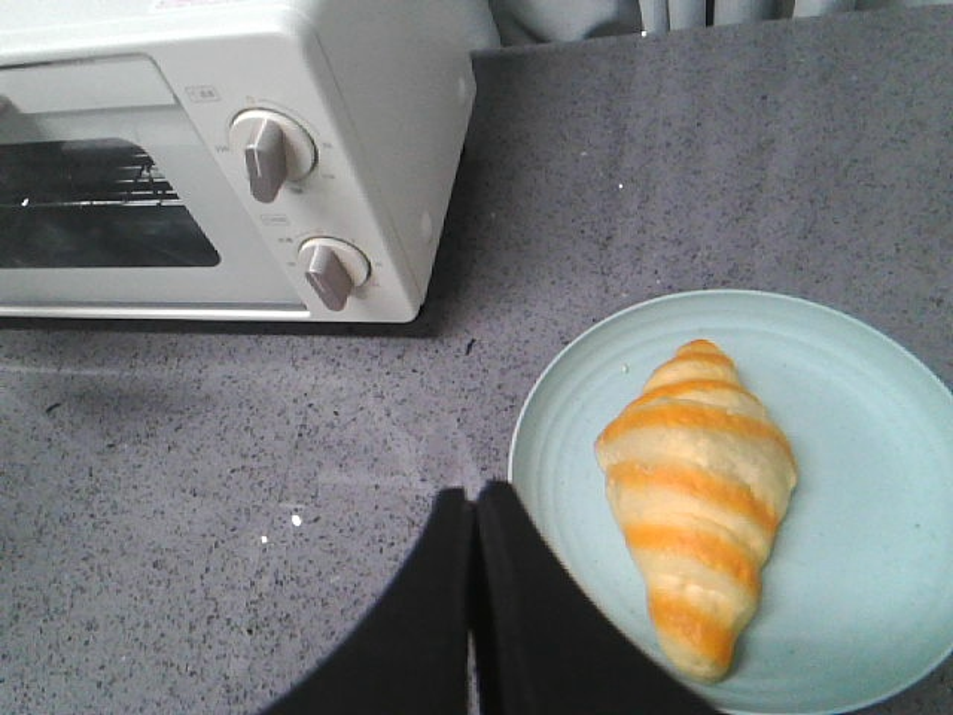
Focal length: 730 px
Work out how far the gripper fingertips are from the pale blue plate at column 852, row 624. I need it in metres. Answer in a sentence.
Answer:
The gap between the jaw tips and the pale blue plate at column 852, row 624 is about 0.243 m.
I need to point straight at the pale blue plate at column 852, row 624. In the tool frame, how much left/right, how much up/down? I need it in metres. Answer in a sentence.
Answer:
It's 0.149 m right and 0.137 m down in the gripper's frame.
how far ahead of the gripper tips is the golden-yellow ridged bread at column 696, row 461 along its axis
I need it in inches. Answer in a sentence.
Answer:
Along the gripper's pointing direction, the golden-yellow ridged bread at column 696, row 461 lies ahead of the fingertips by 6.4 in.
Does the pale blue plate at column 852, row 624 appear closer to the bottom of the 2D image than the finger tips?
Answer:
Yep.
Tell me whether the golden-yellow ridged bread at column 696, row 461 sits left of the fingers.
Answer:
Nope
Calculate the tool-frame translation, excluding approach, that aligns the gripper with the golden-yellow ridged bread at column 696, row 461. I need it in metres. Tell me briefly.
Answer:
The gripper should go 0.089 m right and 0.080 m down.
